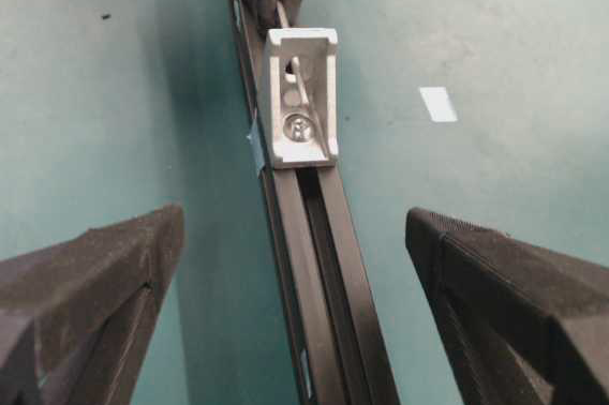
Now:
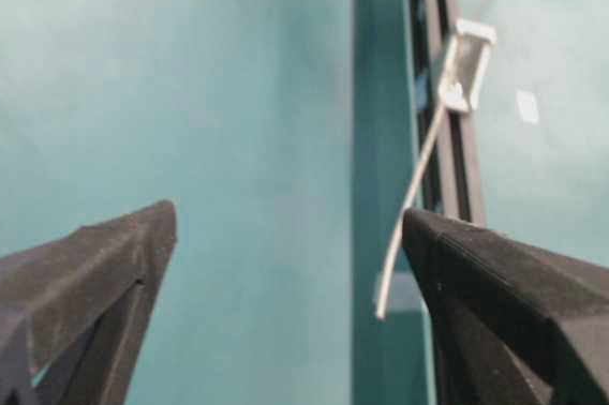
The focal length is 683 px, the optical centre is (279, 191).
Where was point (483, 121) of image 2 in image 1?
[376, 146]
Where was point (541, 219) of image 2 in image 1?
hidden
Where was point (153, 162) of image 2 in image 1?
out of view
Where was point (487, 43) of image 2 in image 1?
[329, 45]
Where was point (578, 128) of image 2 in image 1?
[517, 113]
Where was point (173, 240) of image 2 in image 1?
moved
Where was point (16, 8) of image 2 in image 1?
out of view
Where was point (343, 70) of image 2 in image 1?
[151, 127]
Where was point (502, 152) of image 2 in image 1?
[413, 187]
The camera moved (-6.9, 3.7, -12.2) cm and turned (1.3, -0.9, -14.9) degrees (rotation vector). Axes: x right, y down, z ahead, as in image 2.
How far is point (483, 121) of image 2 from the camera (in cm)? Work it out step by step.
In image 1: (376, 146)
Lens distortion: small
Corrected for the turn = (376, 146) rotated by (-1.3, 0.9, 14.9) degrees = (393, 189)
Parallax in x = 393 - 483 = -90 px
Pixels from centre = 393 - 279 = 114 px
Depth = (focal length * move right - pixels from centre * move ahead) / parallax = (683 * (-6.9) - 114 * (-12.2)) / (-90) = (-4712.7 - (-1390.8)) / (-90) = -3321.9 / (-90) = 36.9 cm
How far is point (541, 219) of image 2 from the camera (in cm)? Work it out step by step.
In image 1: hidden, so can't triangulate
Depth by eye: about 34.5 cm
